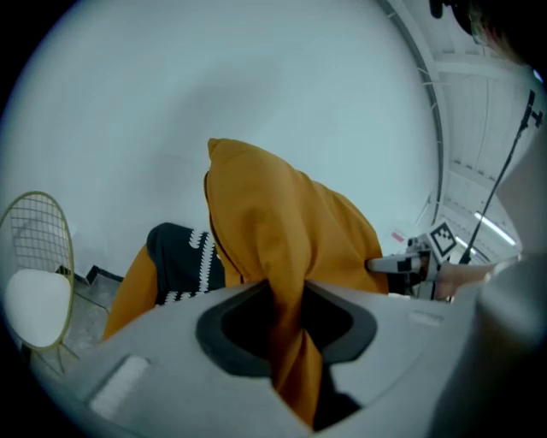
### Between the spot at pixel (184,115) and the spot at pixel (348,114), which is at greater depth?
the spot at pixel (348,114)

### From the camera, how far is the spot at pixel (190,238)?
537 millimeters

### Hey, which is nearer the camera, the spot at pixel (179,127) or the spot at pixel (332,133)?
the spot at pixel (179,127)

